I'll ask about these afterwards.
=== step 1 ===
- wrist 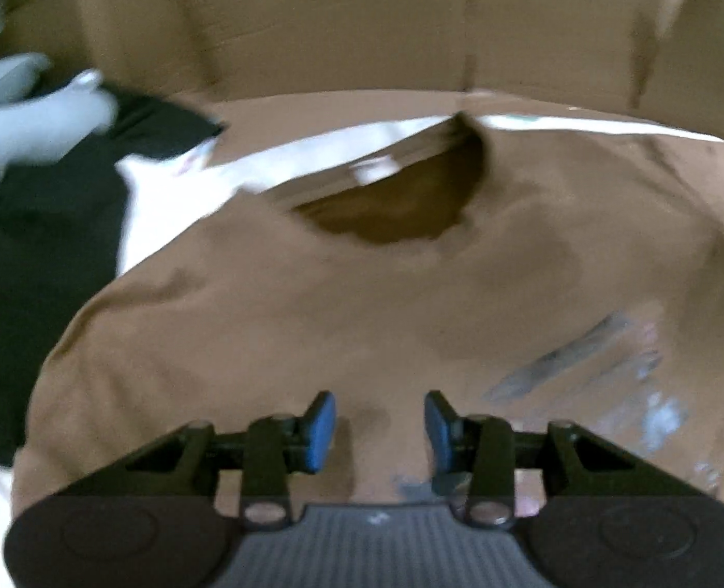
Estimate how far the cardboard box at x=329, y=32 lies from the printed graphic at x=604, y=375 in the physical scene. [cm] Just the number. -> 41.9
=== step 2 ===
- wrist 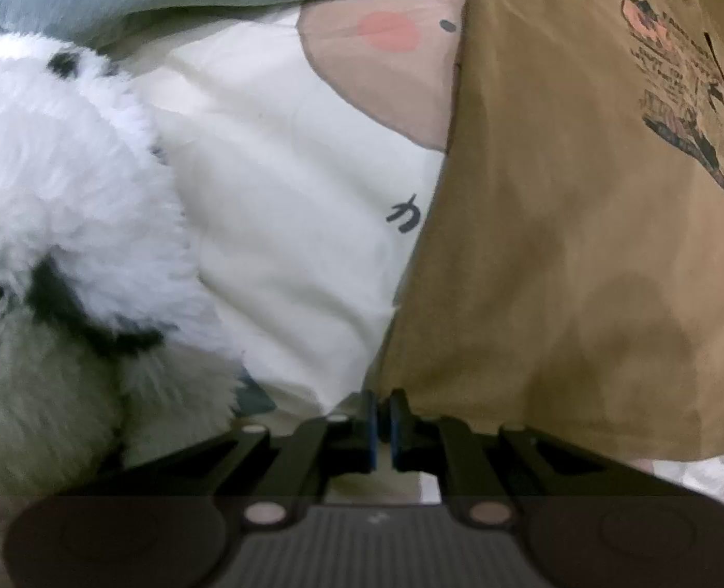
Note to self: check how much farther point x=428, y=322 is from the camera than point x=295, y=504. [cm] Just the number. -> 11.4
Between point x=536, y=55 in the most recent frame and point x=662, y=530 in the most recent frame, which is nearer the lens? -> point x=662, y=530 in the most recent frame
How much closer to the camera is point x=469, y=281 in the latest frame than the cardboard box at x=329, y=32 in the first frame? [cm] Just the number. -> 17.9
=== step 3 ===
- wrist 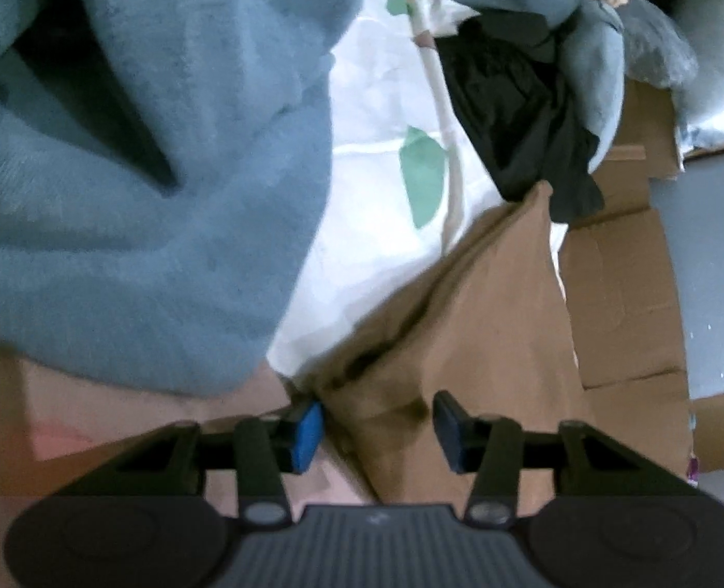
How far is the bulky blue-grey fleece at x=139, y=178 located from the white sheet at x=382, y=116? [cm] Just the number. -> 17.7
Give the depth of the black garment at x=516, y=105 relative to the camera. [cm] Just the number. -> 33.6
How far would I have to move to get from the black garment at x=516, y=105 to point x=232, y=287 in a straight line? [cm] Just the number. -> 35.2
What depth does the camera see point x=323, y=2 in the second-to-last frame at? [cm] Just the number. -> 20.7
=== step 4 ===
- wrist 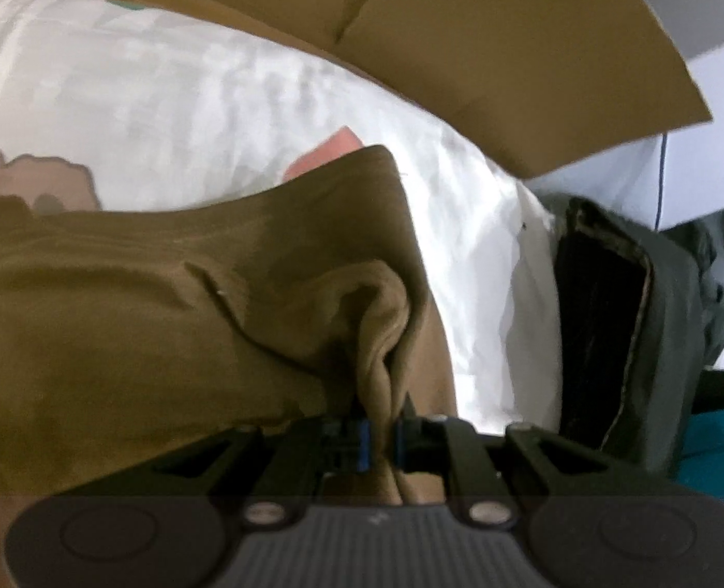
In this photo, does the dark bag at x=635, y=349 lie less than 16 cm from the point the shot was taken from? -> No
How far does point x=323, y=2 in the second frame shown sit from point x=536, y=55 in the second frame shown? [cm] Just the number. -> 15.8
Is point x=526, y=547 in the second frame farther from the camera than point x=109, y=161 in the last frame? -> No
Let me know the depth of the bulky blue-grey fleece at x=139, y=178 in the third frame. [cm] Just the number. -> 7.7
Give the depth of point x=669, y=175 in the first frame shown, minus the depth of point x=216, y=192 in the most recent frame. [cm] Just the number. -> 7.0
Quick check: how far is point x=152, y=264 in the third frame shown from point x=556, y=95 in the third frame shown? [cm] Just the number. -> 43.7
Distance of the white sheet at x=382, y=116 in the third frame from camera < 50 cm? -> Yes
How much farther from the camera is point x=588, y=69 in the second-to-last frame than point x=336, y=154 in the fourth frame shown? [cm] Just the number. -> 11.8
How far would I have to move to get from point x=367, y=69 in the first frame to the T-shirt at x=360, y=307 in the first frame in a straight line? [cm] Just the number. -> 32.5
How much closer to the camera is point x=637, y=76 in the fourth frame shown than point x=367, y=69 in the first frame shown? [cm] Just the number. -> 20.5
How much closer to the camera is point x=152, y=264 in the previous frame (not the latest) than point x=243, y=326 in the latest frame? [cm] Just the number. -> 6.4
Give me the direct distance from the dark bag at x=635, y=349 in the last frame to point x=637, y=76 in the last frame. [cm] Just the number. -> 19.5
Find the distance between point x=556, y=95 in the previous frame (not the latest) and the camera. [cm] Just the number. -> 35.2
